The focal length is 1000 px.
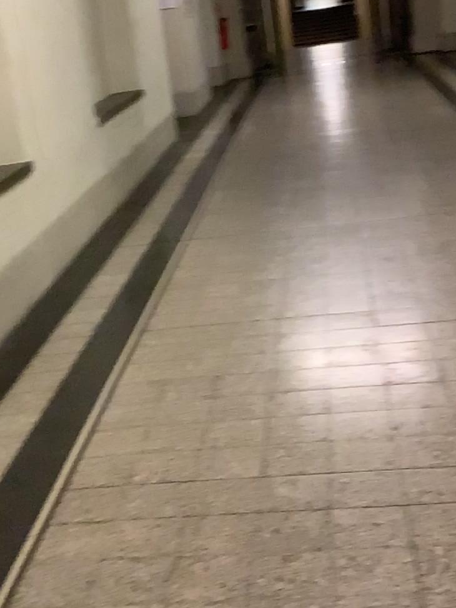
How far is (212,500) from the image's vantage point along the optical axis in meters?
2.94

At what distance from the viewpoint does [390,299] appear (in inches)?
174

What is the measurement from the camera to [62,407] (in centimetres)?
374

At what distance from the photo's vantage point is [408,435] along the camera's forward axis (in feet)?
10.4

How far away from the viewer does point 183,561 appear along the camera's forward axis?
2.65 metres

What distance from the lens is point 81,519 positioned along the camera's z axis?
9.57ft

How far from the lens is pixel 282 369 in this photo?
3825 mm

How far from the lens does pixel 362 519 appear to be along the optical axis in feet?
9.03

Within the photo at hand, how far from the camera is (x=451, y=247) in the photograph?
5023 millimetres
